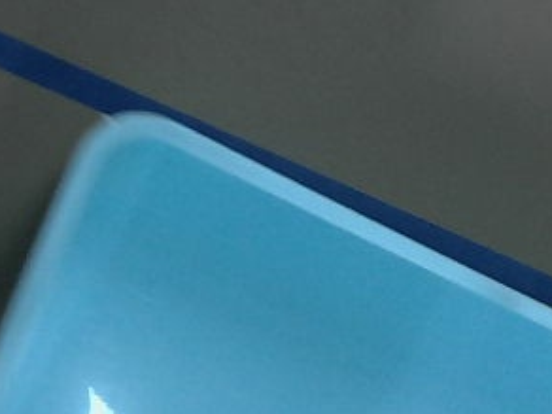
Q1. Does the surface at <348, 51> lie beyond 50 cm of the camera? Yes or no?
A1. no

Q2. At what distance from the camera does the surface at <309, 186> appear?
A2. 29.6 cm

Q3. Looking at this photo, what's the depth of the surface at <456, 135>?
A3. 30.5 cm

